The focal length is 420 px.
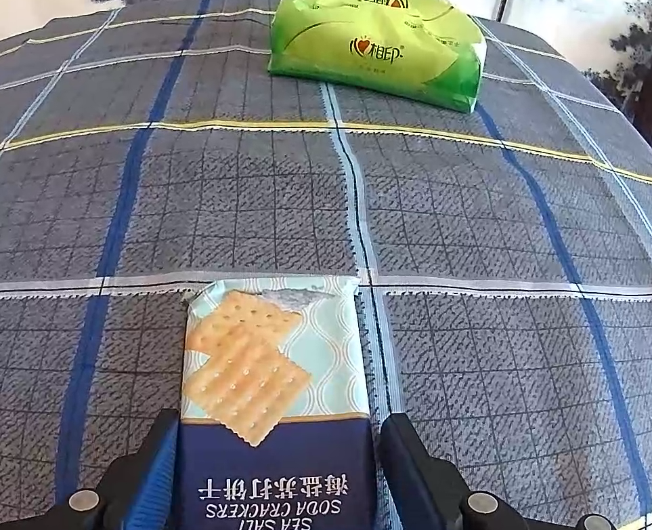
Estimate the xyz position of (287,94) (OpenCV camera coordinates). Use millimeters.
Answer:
(-21, -105, 241)

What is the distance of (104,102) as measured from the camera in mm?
228

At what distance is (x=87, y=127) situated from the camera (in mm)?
210

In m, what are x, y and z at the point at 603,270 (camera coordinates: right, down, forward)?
(0.144, -0.002, 0.181)

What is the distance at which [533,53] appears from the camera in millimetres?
379

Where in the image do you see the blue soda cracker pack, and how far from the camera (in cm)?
[280,463], 9.9 cm

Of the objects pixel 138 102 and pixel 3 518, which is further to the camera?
pixel 138 102

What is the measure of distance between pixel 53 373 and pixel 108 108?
0.587 ft

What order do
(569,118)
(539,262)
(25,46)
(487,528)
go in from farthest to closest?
(25,46) → (569,118) → (539,262) → (487,528)

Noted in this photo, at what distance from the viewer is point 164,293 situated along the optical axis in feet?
0.47

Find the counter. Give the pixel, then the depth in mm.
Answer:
[516,232], 187 mm

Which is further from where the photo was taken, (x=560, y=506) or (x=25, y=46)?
(x=25, y=46)

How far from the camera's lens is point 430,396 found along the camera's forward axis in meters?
0.13

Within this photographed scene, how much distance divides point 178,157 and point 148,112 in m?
0.06

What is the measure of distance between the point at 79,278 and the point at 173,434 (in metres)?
0.09

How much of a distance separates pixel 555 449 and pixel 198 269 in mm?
149

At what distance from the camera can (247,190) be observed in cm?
18.3

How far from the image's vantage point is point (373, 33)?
0.22 metres

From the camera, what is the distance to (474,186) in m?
0.20
